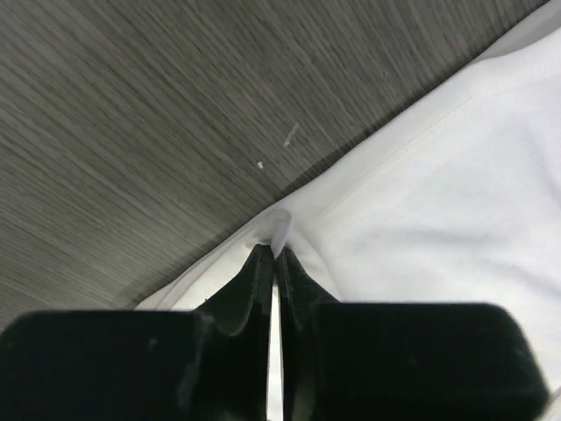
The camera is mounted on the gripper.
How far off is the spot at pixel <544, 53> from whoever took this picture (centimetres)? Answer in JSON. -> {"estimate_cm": 15}
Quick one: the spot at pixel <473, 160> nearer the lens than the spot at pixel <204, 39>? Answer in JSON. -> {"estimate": false}
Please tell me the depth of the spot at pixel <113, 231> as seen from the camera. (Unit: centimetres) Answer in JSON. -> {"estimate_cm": 15}
